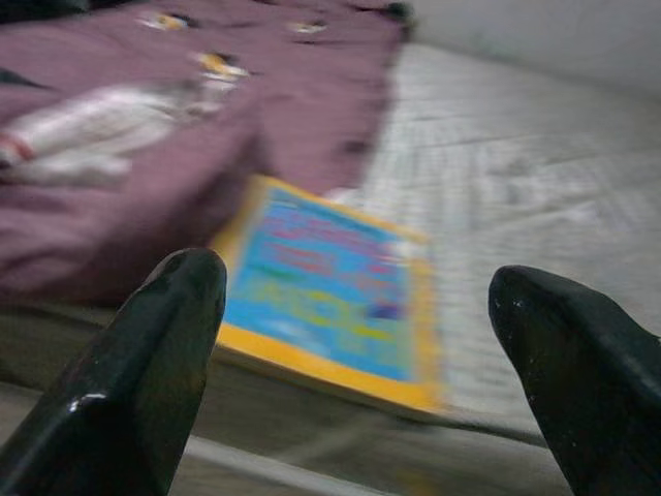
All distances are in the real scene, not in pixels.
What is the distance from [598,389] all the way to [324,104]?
1.993 ft

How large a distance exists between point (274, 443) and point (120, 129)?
270 millimetres

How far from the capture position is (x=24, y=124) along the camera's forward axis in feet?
1.05

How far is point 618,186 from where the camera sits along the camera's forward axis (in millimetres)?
638

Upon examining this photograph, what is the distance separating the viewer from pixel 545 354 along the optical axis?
78mm

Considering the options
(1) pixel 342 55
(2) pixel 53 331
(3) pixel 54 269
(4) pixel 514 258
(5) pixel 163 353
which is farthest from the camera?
(1) pixel 342 55

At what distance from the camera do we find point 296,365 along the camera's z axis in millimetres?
251

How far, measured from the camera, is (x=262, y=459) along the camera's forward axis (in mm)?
280

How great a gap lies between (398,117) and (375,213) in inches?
12.85

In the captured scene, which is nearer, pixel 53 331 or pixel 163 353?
pixel 163 353

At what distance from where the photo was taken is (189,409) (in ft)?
0.26

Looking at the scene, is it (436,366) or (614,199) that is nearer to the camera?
(436,366)

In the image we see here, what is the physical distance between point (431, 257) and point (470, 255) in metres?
0.04

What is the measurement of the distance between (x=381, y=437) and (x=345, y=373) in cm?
4.8

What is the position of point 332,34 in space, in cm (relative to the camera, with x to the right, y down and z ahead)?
(-0.2, -52.2, 101.9)

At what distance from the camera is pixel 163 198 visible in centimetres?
25.9

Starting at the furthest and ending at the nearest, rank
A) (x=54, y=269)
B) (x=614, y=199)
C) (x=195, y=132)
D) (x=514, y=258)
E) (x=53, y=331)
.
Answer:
1. (x=614, y=199)
2. (x=514, y=258)
3. (x=195, y=132)
4. (x=53, y=331)
5. (x=54, y=269)

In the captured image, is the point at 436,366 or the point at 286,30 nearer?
the point at 436,366

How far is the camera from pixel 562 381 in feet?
0.24

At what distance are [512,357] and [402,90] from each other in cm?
84.5

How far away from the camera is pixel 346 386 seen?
0.25 metres

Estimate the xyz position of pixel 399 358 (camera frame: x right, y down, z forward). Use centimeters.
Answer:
(4.5, 7.3, 28.4)

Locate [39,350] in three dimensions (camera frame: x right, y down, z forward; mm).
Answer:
(-191, 66, 274)
